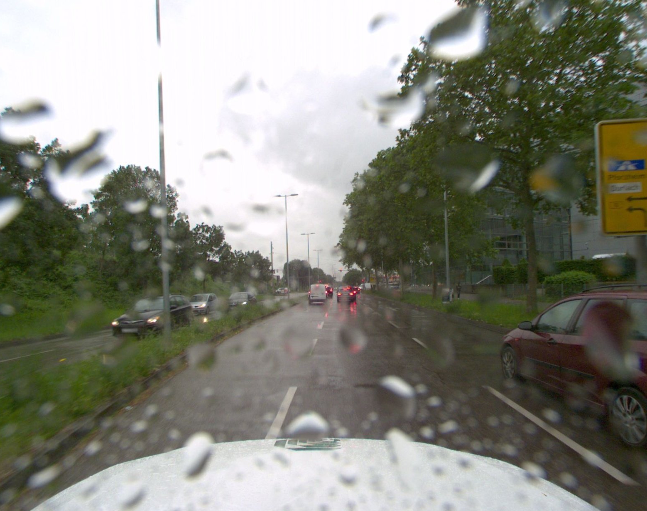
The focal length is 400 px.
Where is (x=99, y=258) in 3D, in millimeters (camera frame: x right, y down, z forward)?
(-25633, 367, 44518)

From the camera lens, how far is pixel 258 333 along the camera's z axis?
1407cm

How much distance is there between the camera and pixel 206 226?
47.4 metres

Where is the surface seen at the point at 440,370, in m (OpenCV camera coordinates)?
(2.16, 2.13, 7.50)

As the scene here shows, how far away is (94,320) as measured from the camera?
68.6 ft

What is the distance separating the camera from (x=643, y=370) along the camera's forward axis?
3633mm

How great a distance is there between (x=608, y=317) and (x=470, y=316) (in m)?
13.5

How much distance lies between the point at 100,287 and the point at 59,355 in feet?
110

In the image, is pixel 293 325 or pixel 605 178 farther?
pixel 293 325

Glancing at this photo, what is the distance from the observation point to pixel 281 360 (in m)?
8.40

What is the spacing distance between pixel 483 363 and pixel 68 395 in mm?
7115

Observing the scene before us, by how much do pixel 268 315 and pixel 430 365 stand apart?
557 inches

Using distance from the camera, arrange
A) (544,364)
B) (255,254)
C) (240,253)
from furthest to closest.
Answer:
(255,254), (240,253), (544,364)

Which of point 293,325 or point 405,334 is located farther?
point 293,325

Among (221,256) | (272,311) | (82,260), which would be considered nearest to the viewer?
(272,311)

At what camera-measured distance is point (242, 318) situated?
15793 millimetres

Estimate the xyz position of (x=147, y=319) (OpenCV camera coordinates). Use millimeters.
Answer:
(-6204, 2200, 13635)

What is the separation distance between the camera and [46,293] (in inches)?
1083

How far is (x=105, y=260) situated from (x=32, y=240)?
29.6m

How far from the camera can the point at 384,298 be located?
47467 millimetres

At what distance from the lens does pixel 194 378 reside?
6814 millimetres

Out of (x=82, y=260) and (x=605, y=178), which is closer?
(x=605, y=178)

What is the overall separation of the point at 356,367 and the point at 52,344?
1475cm
